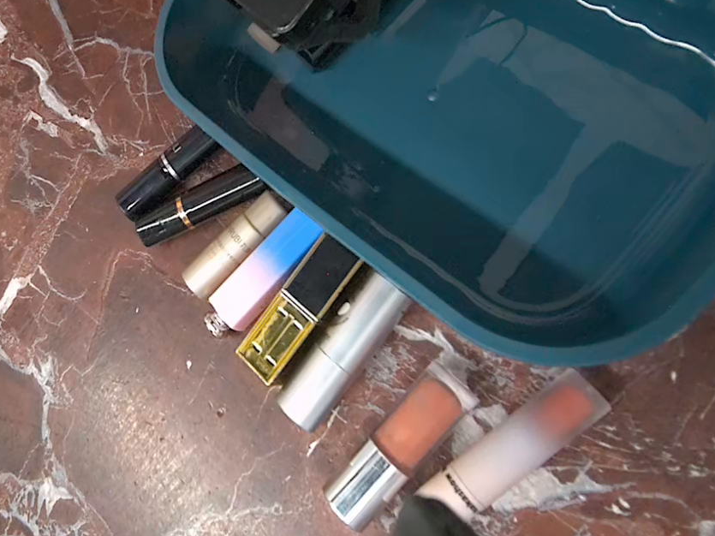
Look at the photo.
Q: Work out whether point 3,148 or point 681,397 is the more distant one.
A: Probably point 3,148.
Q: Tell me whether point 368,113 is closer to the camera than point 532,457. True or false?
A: False.
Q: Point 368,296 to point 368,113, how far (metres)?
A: Looks like 0.092 m.
